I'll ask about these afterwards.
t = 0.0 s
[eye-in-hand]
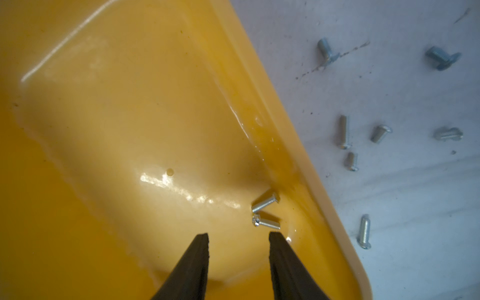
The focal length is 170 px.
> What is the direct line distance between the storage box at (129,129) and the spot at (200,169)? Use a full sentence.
distance from the storage box at (129,129) to the spot at (200,169) is roughly 5.8 centimeters
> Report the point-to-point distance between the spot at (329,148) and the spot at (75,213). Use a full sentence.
A string stretched from the spot at (329,148) to the spot at (75,213) would measure 19.6 centimeters.
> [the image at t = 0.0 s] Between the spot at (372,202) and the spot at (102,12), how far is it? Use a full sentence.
The estimated distance from the spot at (372,202) to the spot at (102,12) is 23.7 centimeters.
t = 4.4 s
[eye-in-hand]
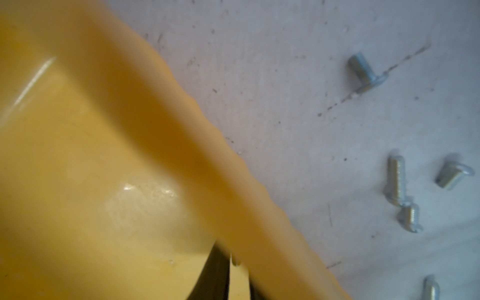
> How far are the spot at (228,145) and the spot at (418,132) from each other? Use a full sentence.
A string stretched from the spot at (228,145) to the spot at (418,132) would measure 9.4 centimeters.
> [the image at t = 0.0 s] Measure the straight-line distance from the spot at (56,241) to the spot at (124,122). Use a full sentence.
The spot at (124,122) lies at a distance from the spot at (56,241) of about 8.4 centimeters.
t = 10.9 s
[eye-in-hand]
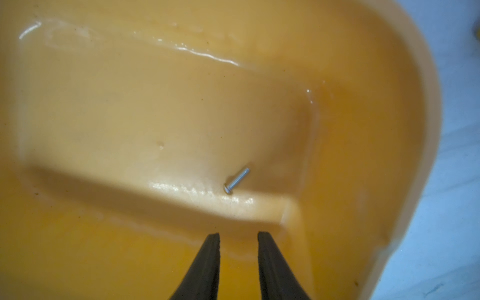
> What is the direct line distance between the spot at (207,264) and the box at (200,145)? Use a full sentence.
The vector from the spot at (207,264) to the box at (200,145) has a length of 7.3 centimeters.
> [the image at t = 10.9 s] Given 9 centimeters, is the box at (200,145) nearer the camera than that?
no
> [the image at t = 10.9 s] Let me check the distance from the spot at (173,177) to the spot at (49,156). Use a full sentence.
As the crow flies, the spot at (173,177) to the spot at (49,156) is 9.4 centimeters.
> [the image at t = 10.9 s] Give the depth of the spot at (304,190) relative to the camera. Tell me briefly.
The spot at (304,190) is at a depth of 13.1 centimeters.
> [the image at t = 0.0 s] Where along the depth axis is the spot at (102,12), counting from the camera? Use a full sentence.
The spot at (102,12) lies at roughly 10.7 centimeters from the camera.
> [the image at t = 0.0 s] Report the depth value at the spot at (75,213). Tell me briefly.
The spot at (75,213) sits 12.4 centimeters from the camera.
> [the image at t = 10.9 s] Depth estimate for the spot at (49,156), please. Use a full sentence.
Seen from the camera, the spot at (49,156) lies at a depth of 12.7 centimeters.
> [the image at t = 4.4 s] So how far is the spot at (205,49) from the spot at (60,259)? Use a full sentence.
Between the spot at (205,49) and the spot at (60,259), the distance is 13.2 centimeters.
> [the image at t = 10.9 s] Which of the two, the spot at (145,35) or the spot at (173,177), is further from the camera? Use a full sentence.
Of the two, the spot at (145,35) and the spot at (173,177), the farther is the spot at (173,177).
